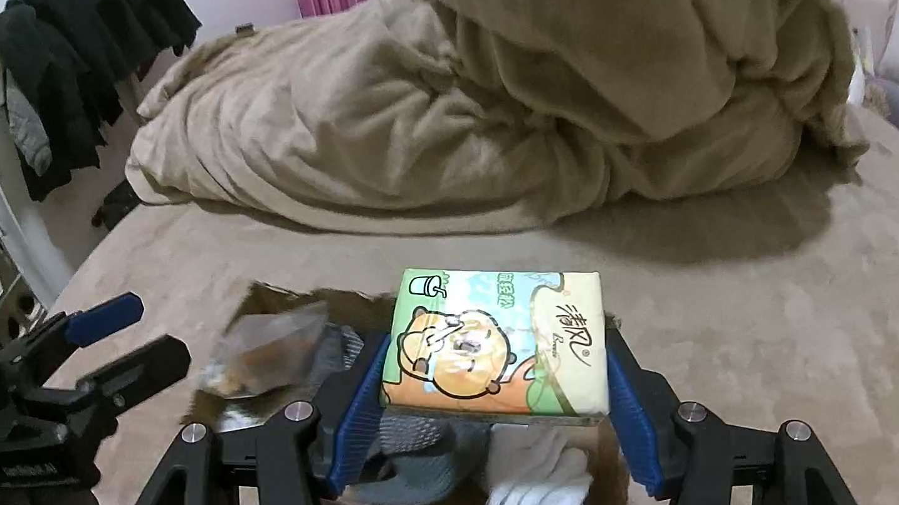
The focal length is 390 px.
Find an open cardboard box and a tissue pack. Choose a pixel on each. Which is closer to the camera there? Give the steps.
Open cardboard box: at (617, 501), depth ≈ 12.9 cm
Tissue pack: at (498, 344), depth ≈ 10.2 cm
Comparison: 10.2 < 12.9
Answer: tissue pack
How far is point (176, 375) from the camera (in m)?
0.103
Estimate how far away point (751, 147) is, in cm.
35.0
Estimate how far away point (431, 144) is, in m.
0.350
